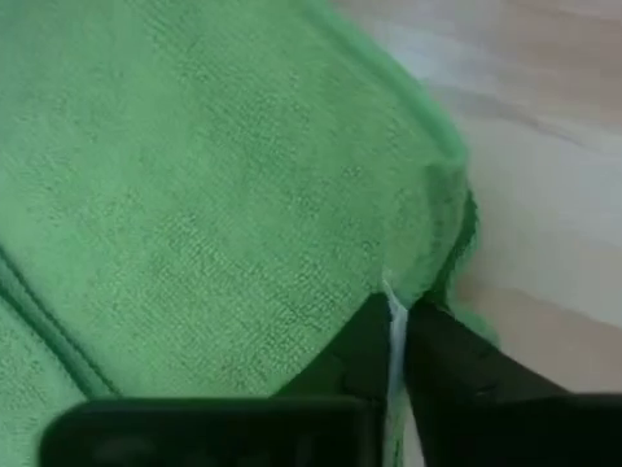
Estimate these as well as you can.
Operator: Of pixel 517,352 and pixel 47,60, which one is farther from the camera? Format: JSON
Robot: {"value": "pixel 47,60"}
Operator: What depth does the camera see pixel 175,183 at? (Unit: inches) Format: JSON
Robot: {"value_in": 5.0}
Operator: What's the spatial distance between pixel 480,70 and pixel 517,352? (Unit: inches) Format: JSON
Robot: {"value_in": 2.9}
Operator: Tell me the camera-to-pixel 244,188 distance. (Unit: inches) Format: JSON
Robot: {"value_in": 4.7}
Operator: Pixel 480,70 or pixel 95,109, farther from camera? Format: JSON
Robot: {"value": "pixel 95,109"}
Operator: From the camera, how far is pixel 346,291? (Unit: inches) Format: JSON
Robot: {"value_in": 4.5}
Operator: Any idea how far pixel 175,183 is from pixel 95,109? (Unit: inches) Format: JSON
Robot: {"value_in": 1.3}
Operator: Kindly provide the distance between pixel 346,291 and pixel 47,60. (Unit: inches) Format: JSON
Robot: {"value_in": 4.5}
